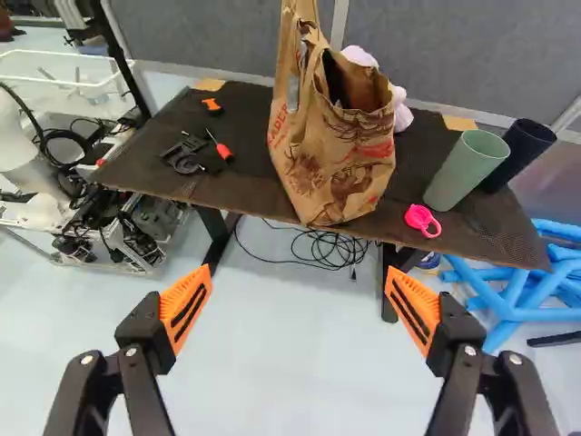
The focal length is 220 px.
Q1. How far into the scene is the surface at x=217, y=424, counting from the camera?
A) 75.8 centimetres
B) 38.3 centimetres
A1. A

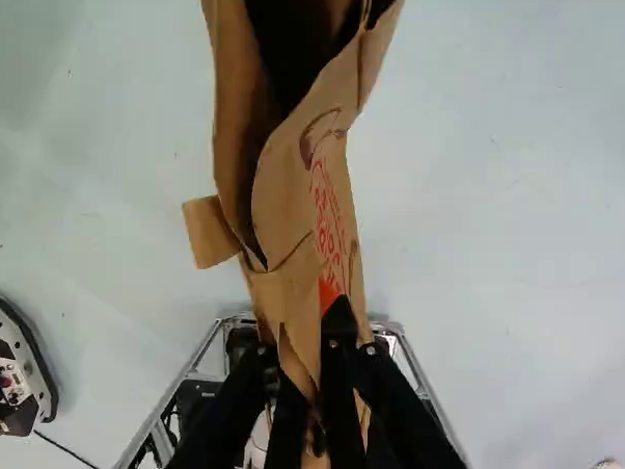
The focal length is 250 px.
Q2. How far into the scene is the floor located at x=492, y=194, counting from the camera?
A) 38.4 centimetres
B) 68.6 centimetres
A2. B

